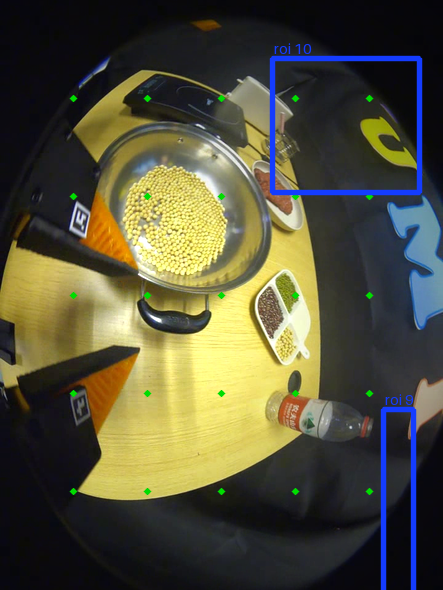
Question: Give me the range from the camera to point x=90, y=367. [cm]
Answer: 7

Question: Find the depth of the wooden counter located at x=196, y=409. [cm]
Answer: 23

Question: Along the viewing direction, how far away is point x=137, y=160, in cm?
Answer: 21

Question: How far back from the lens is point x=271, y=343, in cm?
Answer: 32

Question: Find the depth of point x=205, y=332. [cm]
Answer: 26

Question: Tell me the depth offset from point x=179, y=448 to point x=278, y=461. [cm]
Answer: 25

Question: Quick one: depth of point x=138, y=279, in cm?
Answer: 22

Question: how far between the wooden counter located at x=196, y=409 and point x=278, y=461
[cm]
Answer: 51

